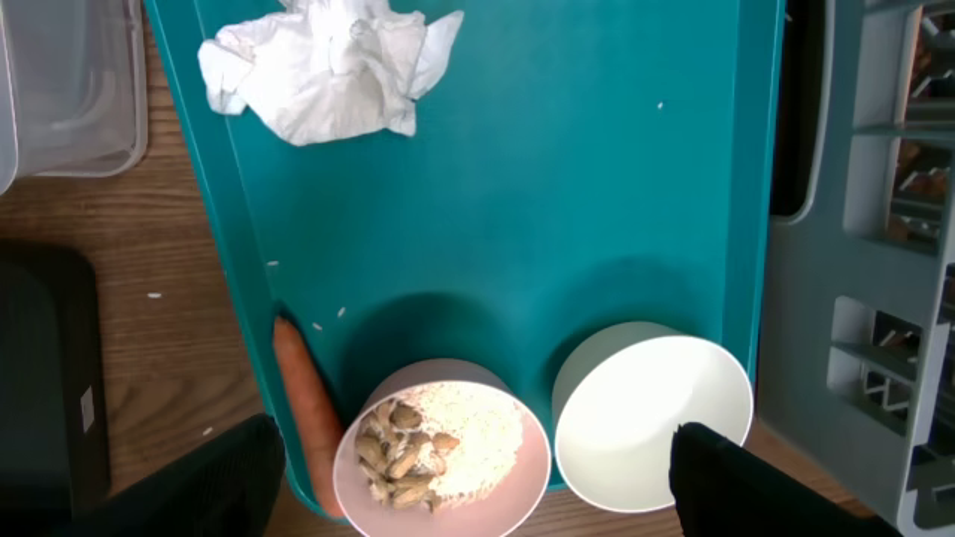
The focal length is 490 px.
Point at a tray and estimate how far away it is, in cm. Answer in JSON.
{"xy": [528, 225], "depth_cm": 27.6}
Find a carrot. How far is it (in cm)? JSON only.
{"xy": [314, 410], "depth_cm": 27.4}
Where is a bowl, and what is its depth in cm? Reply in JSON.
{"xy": [651, 379], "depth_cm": 30.2}
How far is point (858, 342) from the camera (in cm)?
25.6
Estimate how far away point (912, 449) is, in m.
0.235
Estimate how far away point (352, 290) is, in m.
0.274
